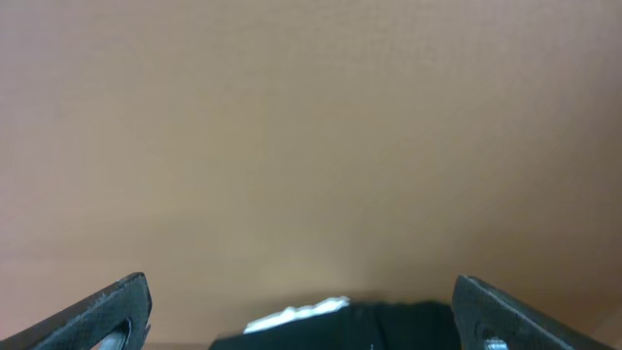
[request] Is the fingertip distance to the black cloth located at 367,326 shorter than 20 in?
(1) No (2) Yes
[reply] 2
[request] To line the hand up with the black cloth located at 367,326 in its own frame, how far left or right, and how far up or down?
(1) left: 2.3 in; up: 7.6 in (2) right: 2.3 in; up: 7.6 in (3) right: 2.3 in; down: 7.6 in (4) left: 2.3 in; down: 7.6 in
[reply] 3
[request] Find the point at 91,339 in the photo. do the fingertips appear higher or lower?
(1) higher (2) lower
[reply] 1
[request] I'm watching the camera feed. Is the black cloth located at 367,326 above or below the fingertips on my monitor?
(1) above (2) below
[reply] 2
